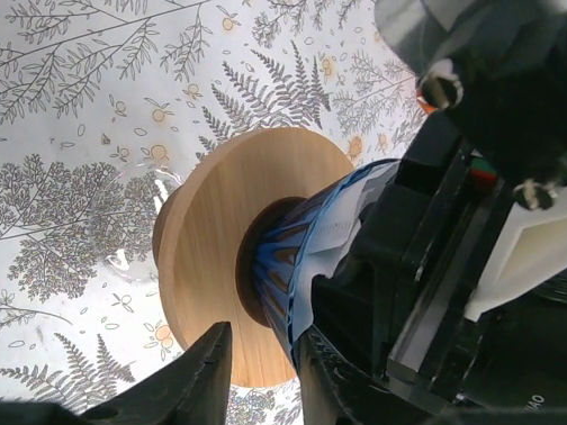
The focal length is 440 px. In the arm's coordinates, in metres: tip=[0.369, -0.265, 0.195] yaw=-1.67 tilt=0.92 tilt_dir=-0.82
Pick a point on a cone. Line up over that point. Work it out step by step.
Cone: pixel (295, 264)
Where the gripper would land: (202, 305)
Offset right in the image ≈ 0.006 m
Offset up in the image ≈ 0.024 m
Image right, in the arm's axes = (cos(yaw), sin(yaw)) = (cos(-1.67), sin(-1.67)) = (-0.099, -0.995)
Image up, in the arm's axes = (-sin(yaw), cos(yaw)) = (0.995, -0.099)
Move = offset right × image right + offset up × image up = 0.006 × (-0.099, -0.995) + 0.024 × (0.995, -0.099) = (0.023, -0.008) m
Target = tip + move = (0.369, -0.265) + (0.023, -0.008) = (0.392, -0.273) m
Length of the move = √(0.023² + (-0.008)²) = 0.024 m
Lined up to begin with (within 0.02 m)? 0.024 ≥ 0.02, so no
